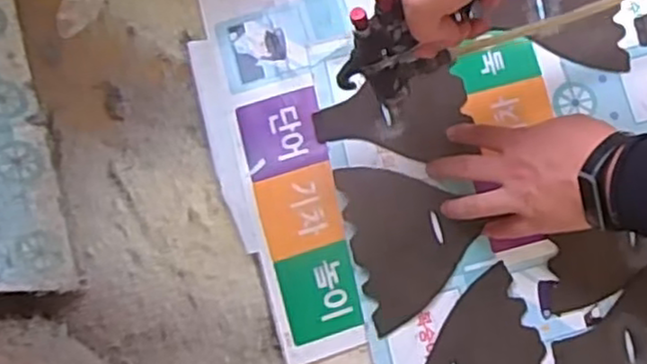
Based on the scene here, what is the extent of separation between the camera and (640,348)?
0.54m

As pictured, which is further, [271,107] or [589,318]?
[271,107]

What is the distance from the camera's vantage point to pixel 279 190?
61.2cm

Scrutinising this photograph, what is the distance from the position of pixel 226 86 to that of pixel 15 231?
0.639 feet

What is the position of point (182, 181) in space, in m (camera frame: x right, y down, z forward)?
(-0.114, -0.003, 0.644)

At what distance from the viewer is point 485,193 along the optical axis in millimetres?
531

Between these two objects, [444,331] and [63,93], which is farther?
[63,93]

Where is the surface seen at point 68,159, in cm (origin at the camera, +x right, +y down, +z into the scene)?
(-21.2, -2.3, 66.8)

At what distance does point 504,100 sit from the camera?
592 mm

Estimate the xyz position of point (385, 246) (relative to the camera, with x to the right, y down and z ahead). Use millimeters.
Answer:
(53, 53, 585)

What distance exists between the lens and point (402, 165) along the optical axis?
60.1cm

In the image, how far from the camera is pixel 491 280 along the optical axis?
0.57m

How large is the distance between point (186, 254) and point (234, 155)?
90 millimetres

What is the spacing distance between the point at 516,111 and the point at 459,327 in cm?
18.8

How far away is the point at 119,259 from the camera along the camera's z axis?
0.65 metres

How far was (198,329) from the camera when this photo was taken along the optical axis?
62.0cm

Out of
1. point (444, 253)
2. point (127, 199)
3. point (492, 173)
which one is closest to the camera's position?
point (492, 173)

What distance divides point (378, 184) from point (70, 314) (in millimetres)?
273

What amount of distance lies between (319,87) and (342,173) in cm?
8.7

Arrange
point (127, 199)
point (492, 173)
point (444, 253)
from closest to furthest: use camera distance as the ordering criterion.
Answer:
1. point (492, 173)
2. point (444, 253)
3. point (127, 199)

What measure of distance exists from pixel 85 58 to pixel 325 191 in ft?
0.83

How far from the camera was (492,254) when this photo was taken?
1.873ft

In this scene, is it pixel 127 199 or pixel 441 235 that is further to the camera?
pixel 127 199
